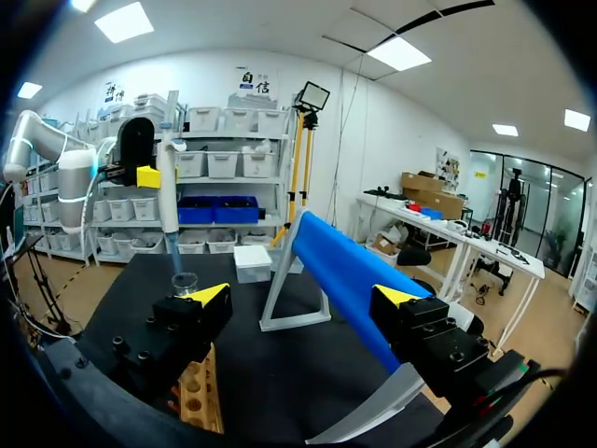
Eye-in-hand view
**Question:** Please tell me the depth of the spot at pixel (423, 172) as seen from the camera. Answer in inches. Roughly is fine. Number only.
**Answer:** 123

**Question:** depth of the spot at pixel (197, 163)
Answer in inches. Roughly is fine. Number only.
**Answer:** 59

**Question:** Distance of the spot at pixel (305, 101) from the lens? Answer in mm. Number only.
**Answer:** 1446

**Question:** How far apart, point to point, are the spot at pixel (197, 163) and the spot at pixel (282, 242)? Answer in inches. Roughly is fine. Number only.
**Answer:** 44

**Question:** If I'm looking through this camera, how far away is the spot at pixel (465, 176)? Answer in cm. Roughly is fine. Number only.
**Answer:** 395

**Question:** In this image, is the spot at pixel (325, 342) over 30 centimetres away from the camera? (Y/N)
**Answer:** Y

